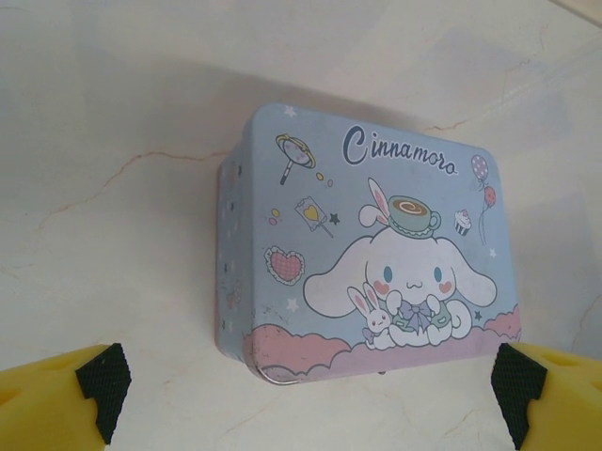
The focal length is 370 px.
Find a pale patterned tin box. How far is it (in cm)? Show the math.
Position in the image: (364, 262)
Edge pixels: (368, 123), (368, 372)
Size in pixels = 372 - 123 = 249 px
Actual size ≈ 12.8 cm
Distance from the camera = focal length * actual size / size in pixels = 370 * 12.8 / 249 = 19.0 cm
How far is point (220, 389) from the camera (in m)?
0.212
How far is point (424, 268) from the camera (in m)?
0.200
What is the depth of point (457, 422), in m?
0.284
